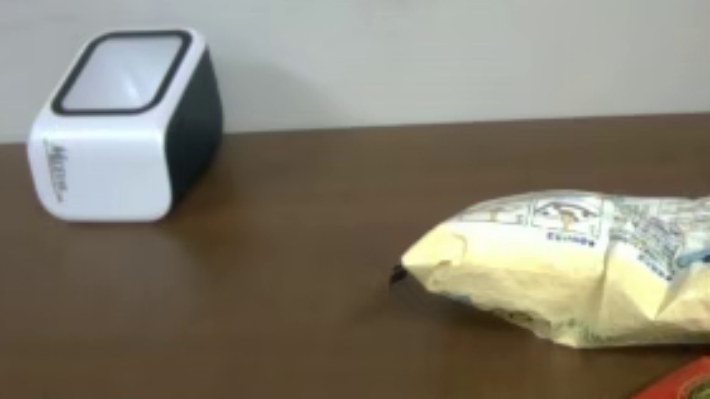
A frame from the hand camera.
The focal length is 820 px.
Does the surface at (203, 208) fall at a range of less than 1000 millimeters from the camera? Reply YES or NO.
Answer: YES
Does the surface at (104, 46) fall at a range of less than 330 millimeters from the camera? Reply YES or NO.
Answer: NO
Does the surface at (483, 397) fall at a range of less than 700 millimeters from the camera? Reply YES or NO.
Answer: YES
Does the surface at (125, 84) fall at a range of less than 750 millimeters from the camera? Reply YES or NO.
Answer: YES
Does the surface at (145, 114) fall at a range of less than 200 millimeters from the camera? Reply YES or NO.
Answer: NO
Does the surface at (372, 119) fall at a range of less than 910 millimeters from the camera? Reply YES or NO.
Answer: YES
